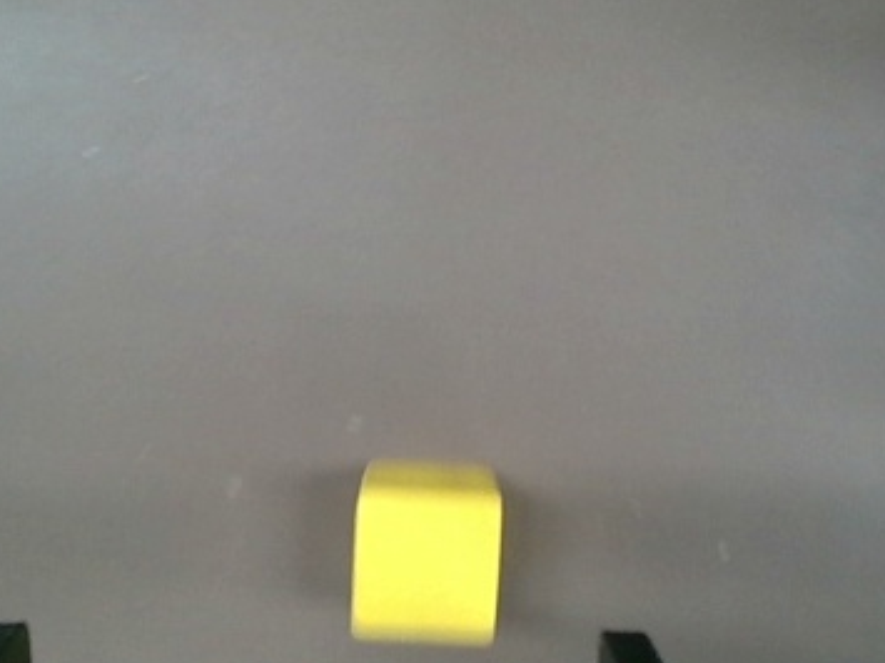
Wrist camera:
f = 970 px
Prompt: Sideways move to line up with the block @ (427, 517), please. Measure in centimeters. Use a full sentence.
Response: The off-center distance of the block @ (427, 517) from the gripper centerline is 2.6 cm to the right.

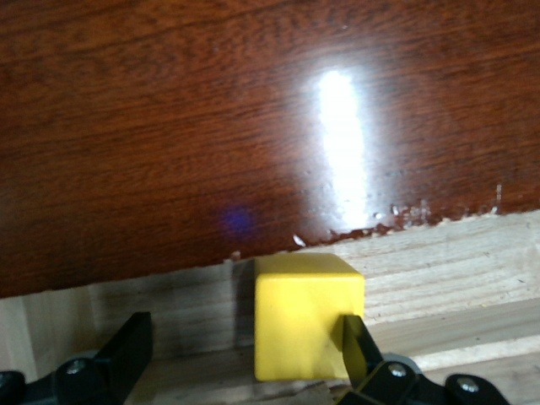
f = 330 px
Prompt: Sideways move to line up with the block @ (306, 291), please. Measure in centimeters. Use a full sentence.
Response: The off-center distance of the block @ (306, 291) from the gripper centerline is 2.6 cm to the right.

